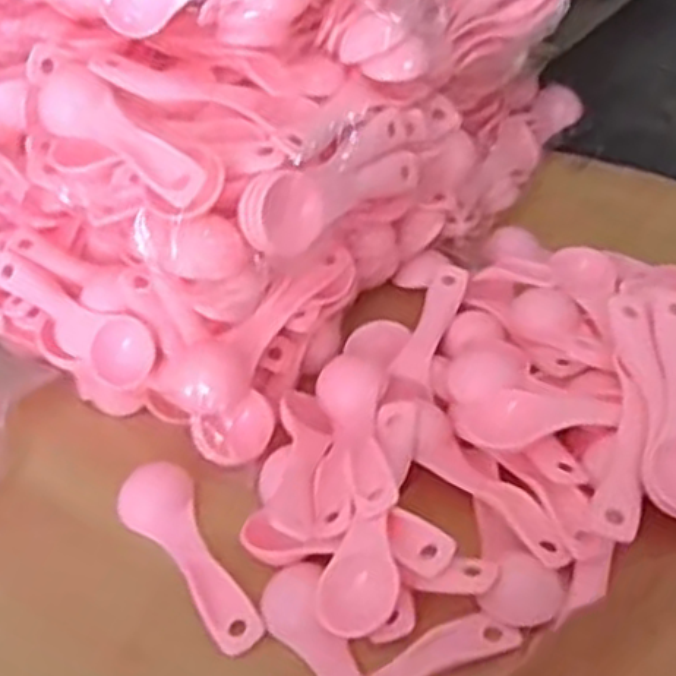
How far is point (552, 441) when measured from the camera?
440 millimetres

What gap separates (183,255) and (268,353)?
0.102m

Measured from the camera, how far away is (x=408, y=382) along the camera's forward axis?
49.0 cm

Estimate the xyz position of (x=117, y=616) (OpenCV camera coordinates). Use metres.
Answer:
(-0.096, 0.122, 0.434)

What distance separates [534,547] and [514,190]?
28.4cm

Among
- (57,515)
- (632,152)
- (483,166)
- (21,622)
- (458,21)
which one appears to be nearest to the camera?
(21,622)

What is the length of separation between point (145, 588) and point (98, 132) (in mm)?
206

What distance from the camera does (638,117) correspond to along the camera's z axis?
71.5 cm

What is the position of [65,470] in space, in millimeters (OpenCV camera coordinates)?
(-140, 68, 507)

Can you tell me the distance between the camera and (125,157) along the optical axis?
43.3cm

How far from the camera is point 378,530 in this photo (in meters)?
0.406

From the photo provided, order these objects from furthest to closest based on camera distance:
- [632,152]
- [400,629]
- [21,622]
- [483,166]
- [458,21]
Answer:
[632,152]
[483,166]
[458,21]
[21,622]
[400,629]

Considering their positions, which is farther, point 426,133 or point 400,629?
point 426,133

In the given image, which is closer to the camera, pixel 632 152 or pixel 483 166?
pixel 483 166

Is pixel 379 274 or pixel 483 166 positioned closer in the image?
pixel 379 274

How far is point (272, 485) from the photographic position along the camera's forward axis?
1.472 feet

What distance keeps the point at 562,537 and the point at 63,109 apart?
0.294m

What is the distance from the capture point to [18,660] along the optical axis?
0.425 m

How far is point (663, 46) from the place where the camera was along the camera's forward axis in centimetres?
79.3

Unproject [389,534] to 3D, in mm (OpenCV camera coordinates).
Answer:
(22, 82, 409)

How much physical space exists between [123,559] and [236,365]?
105 millimetres

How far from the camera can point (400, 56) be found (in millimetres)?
466

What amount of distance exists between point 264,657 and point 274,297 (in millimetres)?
176
